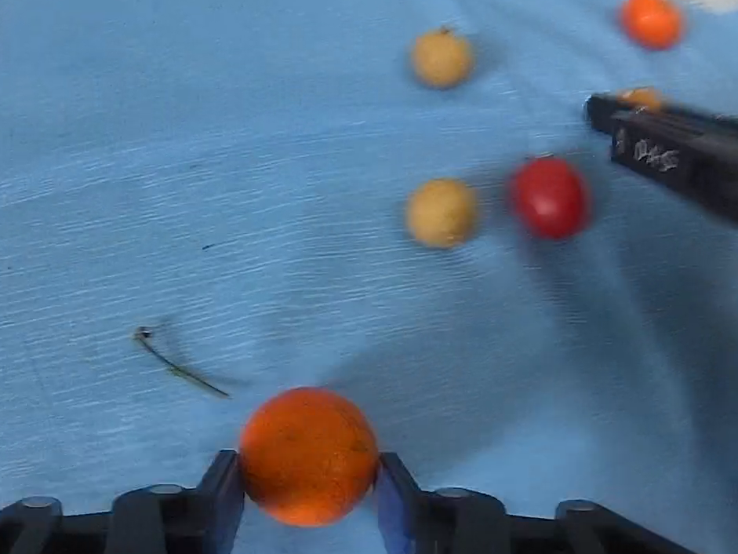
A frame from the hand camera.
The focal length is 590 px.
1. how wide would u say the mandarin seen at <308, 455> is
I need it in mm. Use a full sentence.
The span of the mandarin seen at <308, 455> from edge to edge is 33 mm.
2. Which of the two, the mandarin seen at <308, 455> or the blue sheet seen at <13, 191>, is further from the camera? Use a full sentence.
Comparing how far the mandarin seen at <308, 455> and the blue sheet seen at <13, 191> are from the camera, the farther is the blue sheet.
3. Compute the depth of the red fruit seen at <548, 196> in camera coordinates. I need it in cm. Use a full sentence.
From the lens, the red fruit seen at <548, 196> is about 19.7 cm away.
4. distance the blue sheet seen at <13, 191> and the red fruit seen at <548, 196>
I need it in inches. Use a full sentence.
The segment joining the blue sheet seen at <13, 191> and the red fruit seen at <548, 196> has a length of 7.8 in.
